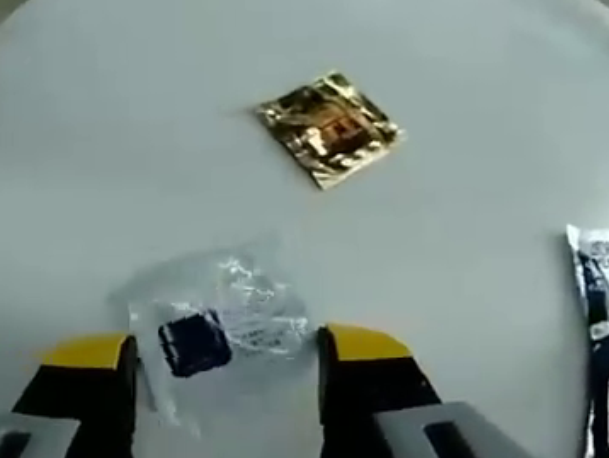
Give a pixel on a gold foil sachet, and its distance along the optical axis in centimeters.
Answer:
(330, 128), 18.7 centimeters

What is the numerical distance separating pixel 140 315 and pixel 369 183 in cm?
12.0

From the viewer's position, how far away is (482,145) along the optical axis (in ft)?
0.67

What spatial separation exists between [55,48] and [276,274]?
23.5cm

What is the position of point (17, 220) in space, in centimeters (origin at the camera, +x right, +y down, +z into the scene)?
(-13.4, 0.2, 13.2)

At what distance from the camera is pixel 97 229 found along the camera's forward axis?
13.9 centimetres

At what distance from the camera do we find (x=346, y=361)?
8.8 centimetres

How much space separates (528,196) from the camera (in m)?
0.19

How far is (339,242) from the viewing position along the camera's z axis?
156mm

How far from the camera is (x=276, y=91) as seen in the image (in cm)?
19.8

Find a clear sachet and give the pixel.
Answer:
(210, 332)

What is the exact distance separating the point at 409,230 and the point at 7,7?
2.75 m

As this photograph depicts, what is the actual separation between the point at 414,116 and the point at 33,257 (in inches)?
8.60

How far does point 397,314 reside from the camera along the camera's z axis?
0.14m

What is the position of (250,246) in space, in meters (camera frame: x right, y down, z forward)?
(-0.022, 0.007, 0.149)

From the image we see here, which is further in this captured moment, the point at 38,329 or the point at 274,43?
the point at 274,43

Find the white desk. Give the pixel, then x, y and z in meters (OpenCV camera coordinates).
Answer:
(181, 48), at (-0.080, -0.121, 0.209)

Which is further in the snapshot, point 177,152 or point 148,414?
point 177,152

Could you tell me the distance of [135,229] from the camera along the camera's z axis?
14.3 cm

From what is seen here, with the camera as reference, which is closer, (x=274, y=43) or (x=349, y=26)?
(x=274, y=43)
